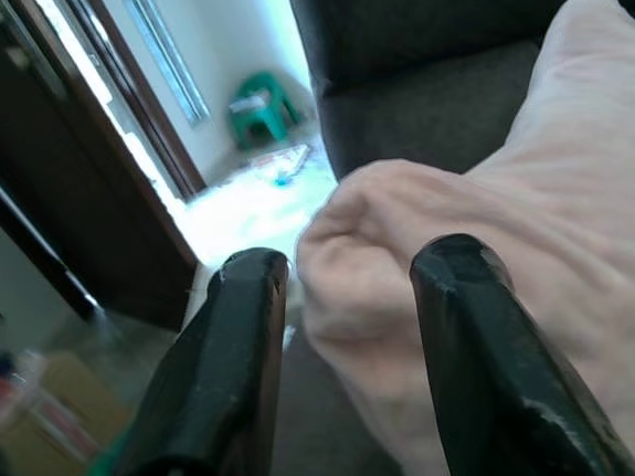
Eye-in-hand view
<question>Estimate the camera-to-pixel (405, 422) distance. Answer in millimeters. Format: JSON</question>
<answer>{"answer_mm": 155}</answer>
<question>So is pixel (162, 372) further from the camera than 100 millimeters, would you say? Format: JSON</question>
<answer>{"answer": false}</answer>
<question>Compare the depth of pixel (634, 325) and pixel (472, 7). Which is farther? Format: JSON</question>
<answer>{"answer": "pixel (472, 7)"}</answer>
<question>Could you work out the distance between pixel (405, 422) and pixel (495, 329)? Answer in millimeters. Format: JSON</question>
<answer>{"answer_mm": 105}</answer>
